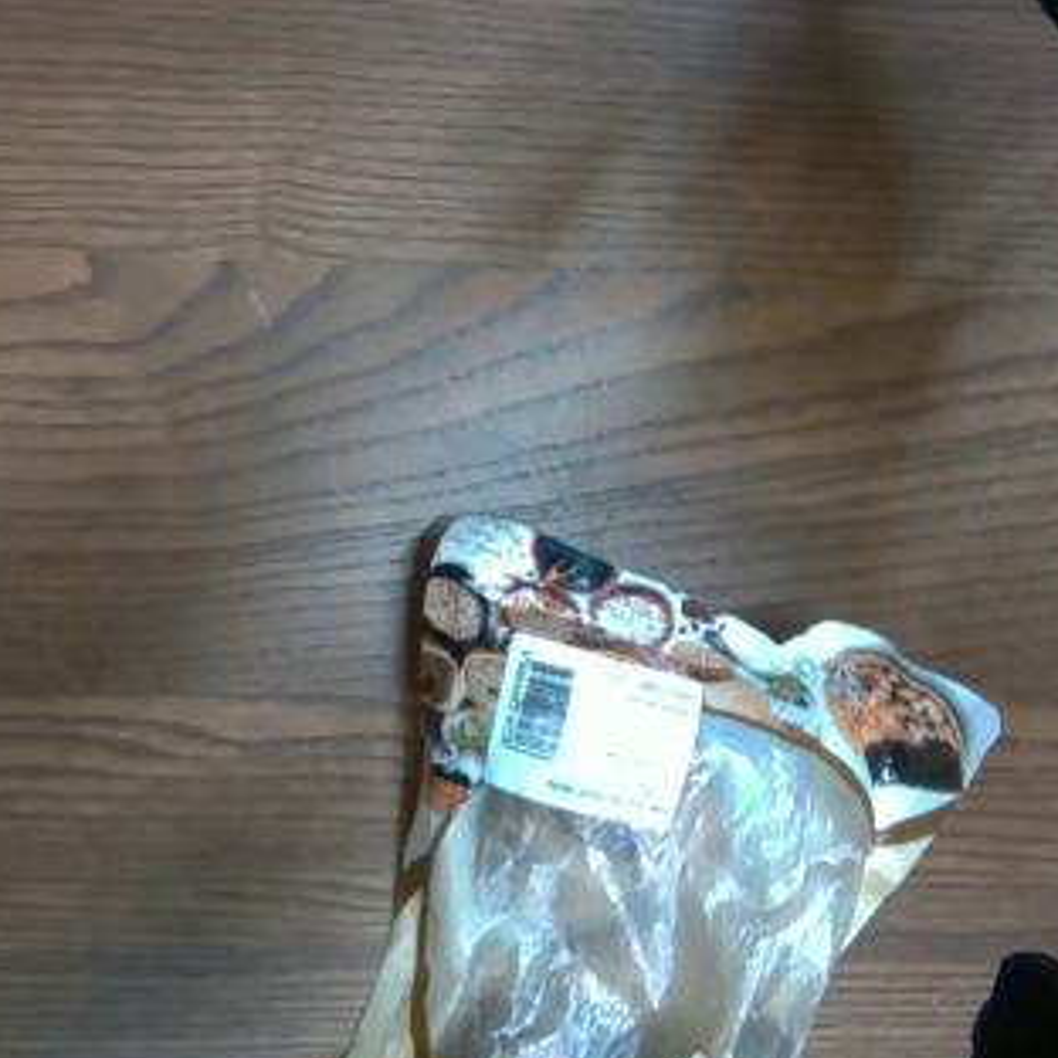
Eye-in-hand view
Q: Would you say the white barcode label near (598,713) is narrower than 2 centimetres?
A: no
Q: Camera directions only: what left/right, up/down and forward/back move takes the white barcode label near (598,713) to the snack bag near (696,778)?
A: 2.4 centimetres right / 1.6 centimetres down / 0.1 centimetres forward
